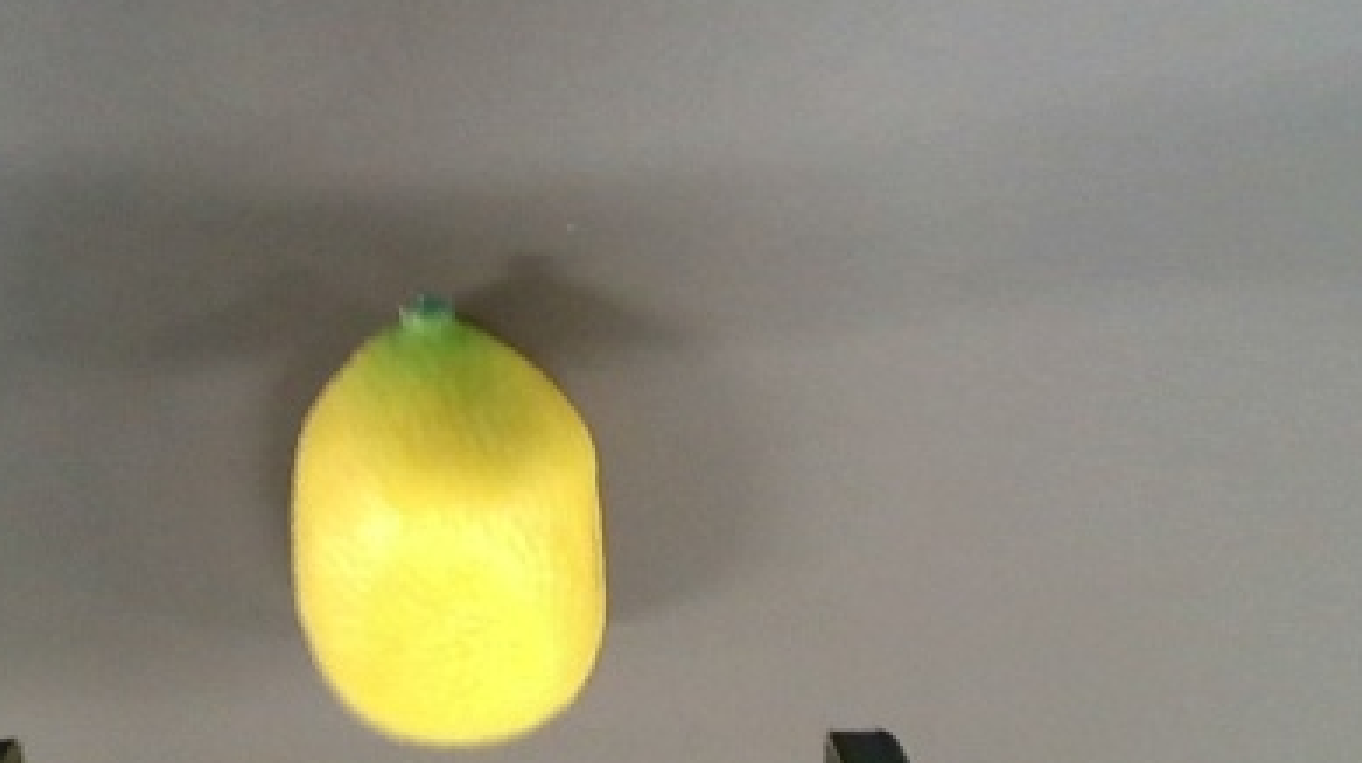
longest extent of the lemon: 0.082m.
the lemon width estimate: 0.058m.
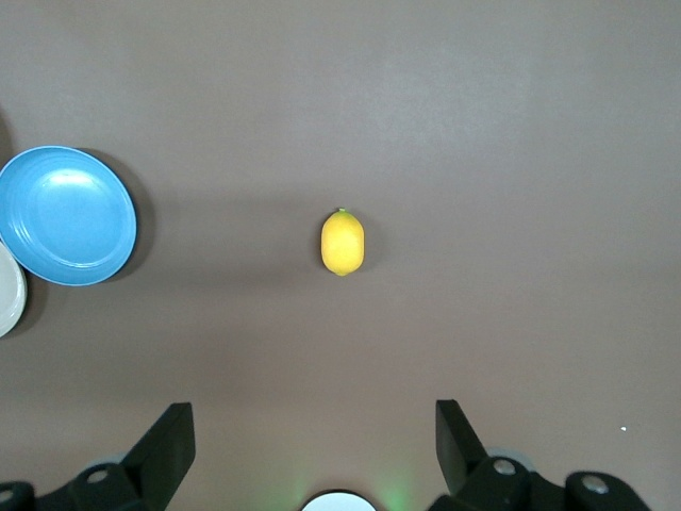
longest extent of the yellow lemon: 0.091m.
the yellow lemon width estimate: 0.056m.
